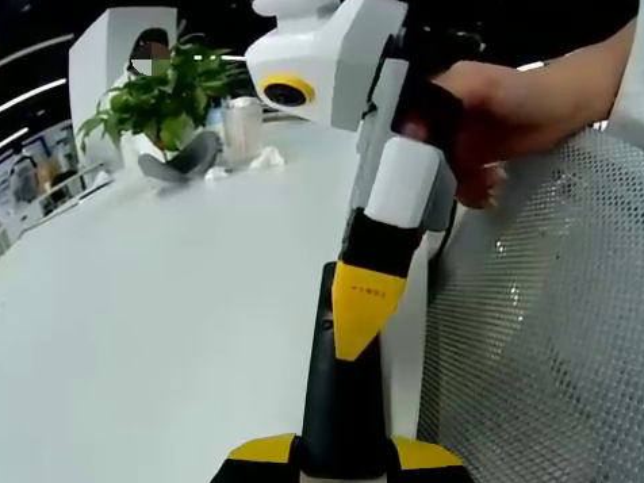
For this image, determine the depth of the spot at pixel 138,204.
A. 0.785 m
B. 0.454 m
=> B
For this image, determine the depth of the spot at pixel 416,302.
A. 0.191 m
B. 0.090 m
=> A
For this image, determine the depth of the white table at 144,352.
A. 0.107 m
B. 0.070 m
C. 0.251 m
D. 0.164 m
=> D
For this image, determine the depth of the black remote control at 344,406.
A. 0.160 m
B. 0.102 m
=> B
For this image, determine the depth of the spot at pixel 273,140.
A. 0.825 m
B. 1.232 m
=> A
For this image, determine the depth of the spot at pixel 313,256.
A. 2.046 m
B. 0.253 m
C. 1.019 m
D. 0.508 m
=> B
